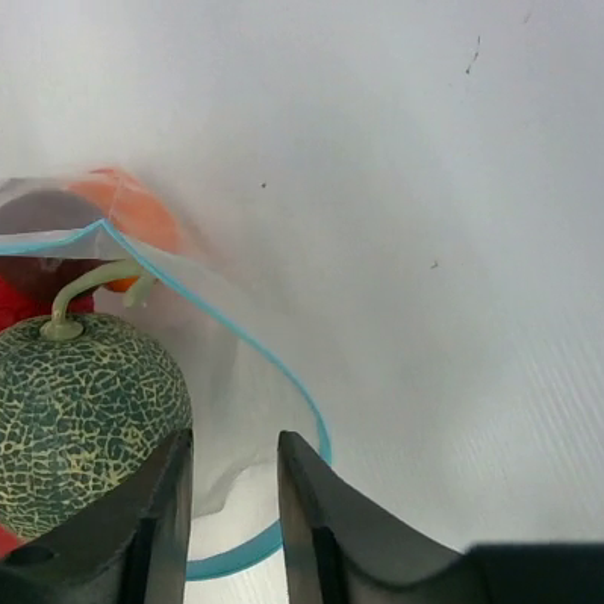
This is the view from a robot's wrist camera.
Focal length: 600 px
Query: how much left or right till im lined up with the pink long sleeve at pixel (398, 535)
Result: I can't find the pink long sleeve in this picture.
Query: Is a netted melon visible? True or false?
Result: True.
